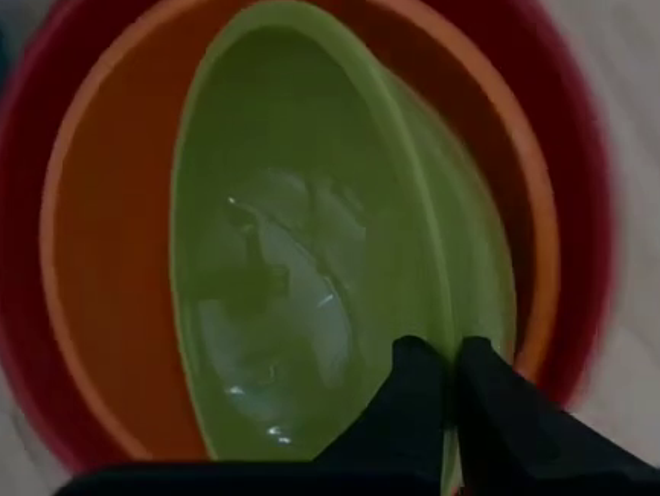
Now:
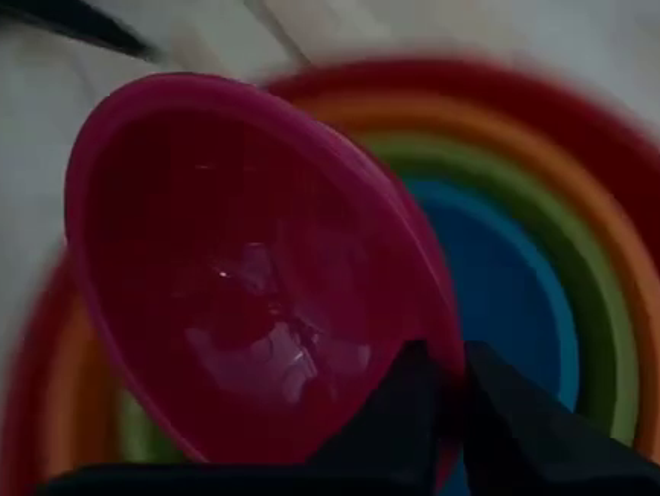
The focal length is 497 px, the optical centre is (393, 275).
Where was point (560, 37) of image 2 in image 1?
out of view
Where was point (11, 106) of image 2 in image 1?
out of view
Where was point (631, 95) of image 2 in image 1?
out of view
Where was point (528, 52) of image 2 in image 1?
out of view
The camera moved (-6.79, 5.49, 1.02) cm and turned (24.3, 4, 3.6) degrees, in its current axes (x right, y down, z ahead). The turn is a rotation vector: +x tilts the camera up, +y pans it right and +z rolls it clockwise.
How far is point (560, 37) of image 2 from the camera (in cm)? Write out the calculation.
In image 1: out of view, so can't triangulate
Estimated depth ≈ 34.1 cm
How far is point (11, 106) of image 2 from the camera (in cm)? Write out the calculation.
In image 1: out of view, so can't triangulate
Estimated depth ≈ 42.0 cm
